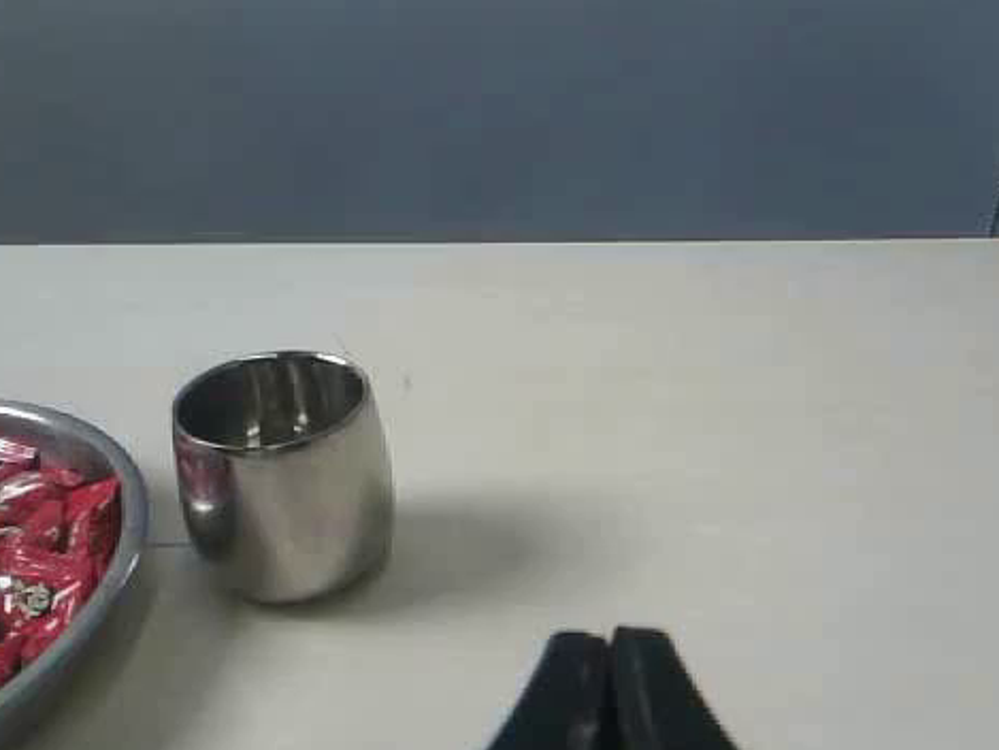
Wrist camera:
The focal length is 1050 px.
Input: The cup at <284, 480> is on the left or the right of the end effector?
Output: left
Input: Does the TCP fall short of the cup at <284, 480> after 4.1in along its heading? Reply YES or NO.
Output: YES
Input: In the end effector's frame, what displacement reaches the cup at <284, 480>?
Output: 4.1in to the left, then 2.6in down, then 8.5in forward
